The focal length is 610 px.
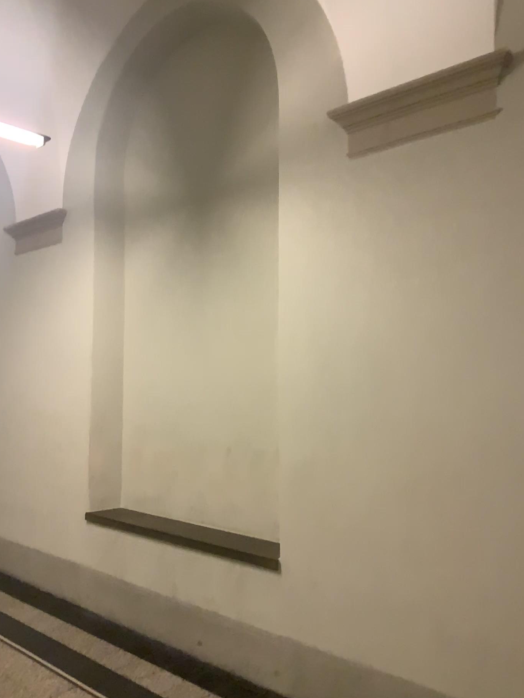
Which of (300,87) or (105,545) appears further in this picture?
(105,545)

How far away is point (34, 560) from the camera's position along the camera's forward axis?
4.91 m

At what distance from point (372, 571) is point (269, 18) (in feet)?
10.3

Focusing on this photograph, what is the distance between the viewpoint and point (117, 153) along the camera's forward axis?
4732 millimetres

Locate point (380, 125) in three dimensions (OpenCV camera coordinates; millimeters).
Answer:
(586, -1103, 2972)

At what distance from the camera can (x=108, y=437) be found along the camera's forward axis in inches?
181

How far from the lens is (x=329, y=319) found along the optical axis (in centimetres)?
315

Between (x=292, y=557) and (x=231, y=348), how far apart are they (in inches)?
54.2

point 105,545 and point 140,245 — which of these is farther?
point 140,245

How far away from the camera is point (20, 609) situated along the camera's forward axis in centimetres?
440

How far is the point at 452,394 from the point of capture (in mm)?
2702

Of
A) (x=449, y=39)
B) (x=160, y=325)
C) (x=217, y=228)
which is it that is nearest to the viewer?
(x=449, y=39)

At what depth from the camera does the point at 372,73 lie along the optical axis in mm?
3016

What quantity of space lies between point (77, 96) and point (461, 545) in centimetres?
439

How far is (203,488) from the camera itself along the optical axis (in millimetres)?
4106

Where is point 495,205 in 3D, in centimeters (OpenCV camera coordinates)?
(100, -62, 260)

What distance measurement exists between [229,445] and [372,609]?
1.41 meters

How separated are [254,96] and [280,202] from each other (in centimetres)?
104

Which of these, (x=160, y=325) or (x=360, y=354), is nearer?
(x=360, y=354)

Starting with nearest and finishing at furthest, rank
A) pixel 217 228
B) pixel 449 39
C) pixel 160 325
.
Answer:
pixel 449 39, pixel 217 228, pixel 160 325

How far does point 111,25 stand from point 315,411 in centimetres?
330

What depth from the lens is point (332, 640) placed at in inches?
120

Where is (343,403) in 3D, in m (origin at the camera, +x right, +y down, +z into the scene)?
(0.41, 0.27, 3.08)
